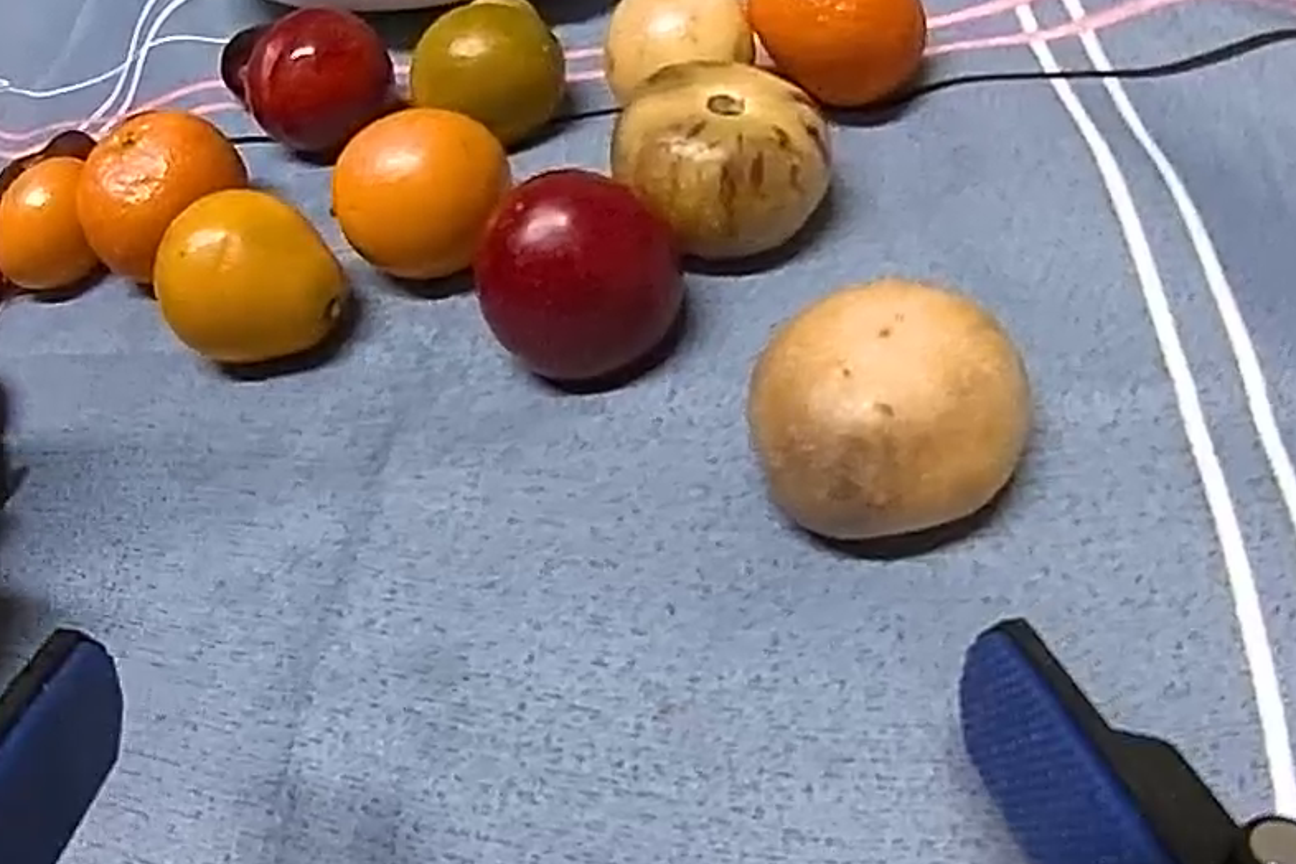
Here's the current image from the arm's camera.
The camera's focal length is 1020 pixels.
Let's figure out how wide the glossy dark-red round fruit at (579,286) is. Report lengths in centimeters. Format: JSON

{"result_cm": 3.7}

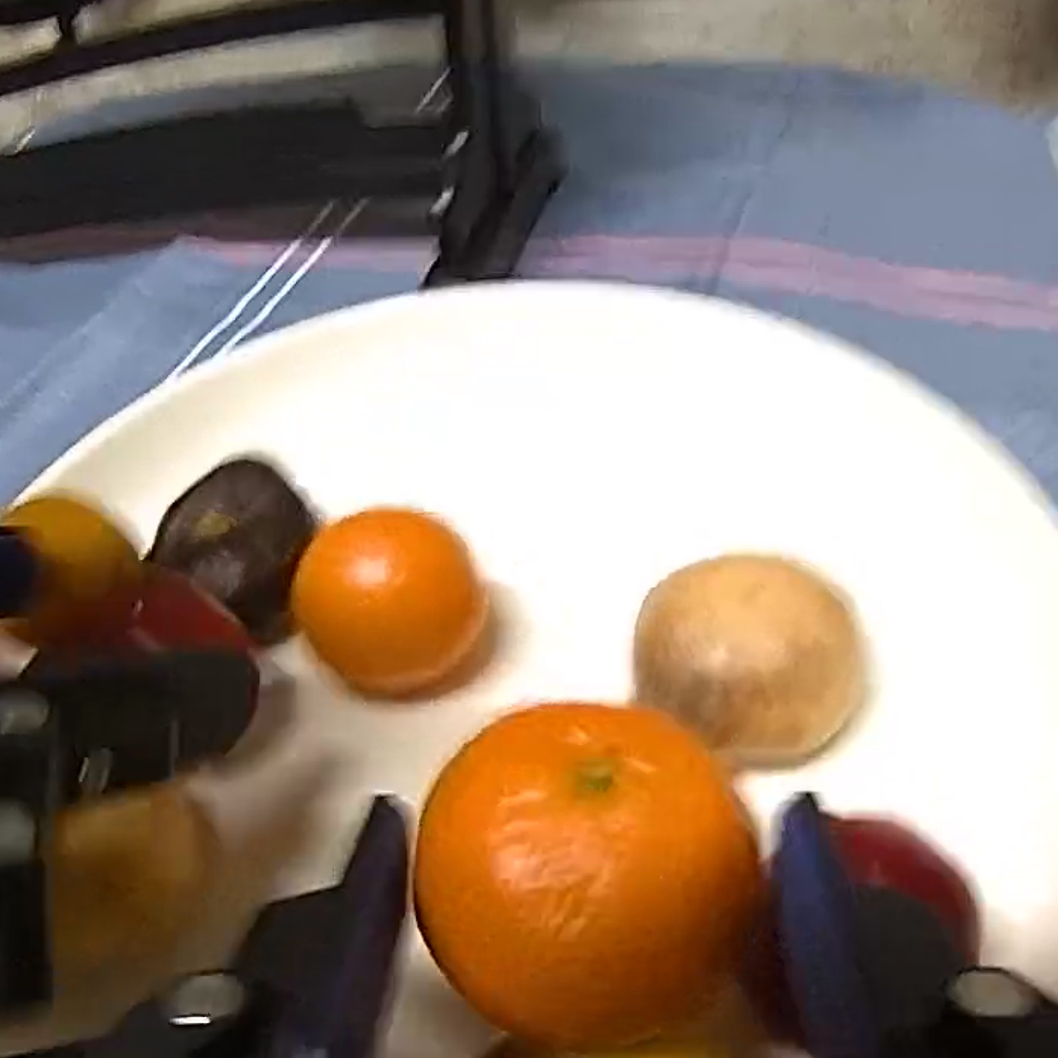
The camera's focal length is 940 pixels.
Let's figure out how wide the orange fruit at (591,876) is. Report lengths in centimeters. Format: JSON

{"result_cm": 3.9}

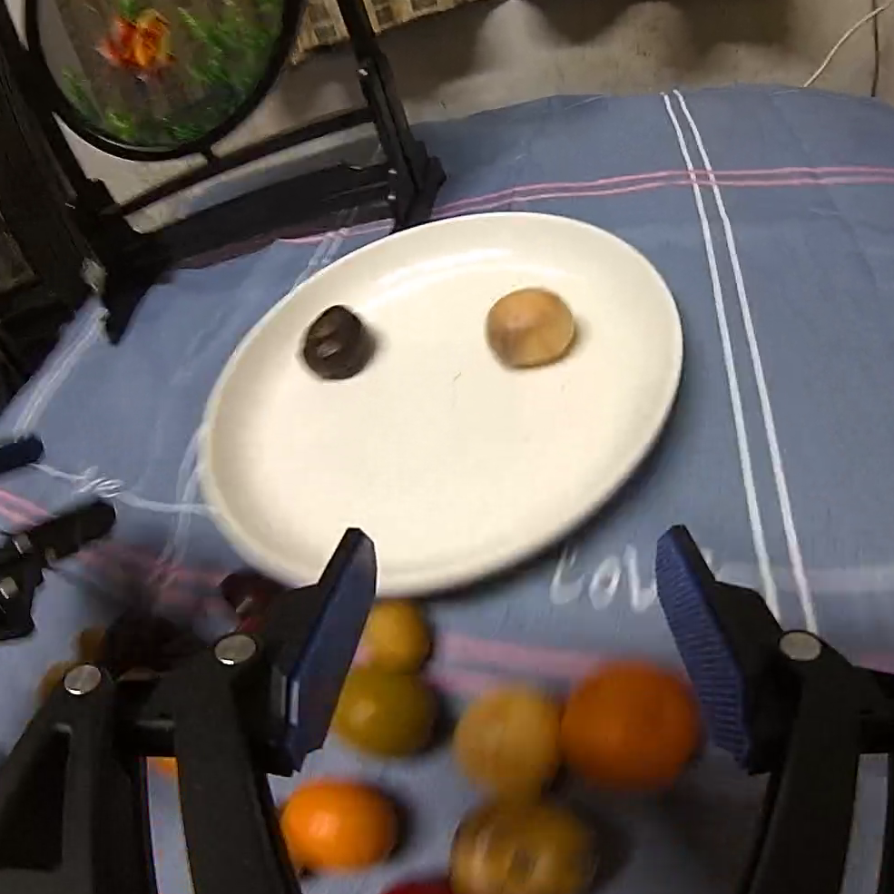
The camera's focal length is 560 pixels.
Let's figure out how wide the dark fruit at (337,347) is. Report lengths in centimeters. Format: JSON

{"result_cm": 4.1}

